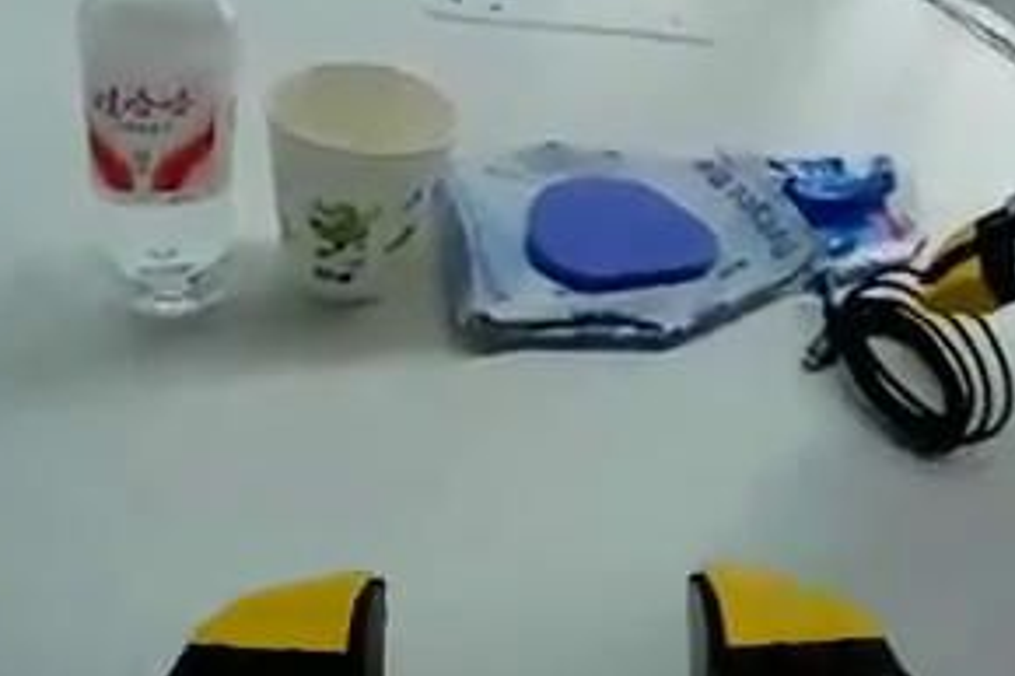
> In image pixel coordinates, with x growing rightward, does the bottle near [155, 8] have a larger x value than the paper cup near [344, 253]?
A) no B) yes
A)
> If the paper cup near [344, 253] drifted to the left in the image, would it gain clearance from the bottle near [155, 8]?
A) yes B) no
B)
